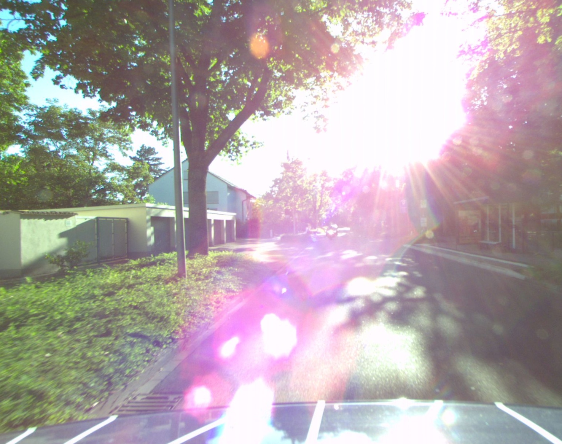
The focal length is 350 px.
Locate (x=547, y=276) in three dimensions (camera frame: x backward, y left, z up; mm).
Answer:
(-8285, -7057, -1433)

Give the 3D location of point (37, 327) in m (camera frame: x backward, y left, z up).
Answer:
(-4.24, 2.68, -1.19)

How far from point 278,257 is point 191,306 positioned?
12213mm

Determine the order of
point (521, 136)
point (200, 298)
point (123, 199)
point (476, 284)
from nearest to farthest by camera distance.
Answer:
point (200, 298) → point (476, 284) → point (521, 136) → point (123, 199)

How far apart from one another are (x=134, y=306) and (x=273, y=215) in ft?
191

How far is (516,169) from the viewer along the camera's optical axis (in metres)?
19.7

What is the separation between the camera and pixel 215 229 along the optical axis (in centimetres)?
2646

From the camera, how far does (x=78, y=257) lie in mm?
11378

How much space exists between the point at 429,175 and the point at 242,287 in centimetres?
2154

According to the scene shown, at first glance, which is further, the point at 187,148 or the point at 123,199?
the point at 123,199

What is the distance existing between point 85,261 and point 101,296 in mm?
6820

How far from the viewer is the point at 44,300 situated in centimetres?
538

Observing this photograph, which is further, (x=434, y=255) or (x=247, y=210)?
(x=247, y=210)

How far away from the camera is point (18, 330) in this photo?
3.85 meters

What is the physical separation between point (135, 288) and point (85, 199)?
75.8ft

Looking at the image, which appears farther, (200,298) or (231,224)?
(231,224)

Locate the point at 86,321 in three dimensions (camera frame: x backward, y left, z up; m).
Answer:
(-4.37, 2.23, -1.17)

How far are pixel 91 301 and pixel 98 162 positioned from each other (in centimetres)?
2397

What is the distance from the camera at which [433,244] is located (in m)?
23.5

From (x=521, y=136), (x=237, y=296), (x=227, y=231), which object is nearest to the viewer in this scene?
(x=237, y=296)

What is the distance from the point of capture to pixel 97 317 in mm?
4479

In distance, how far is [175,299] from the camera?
578 centimetres

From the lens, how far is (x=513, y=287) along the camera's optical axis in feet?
28.2
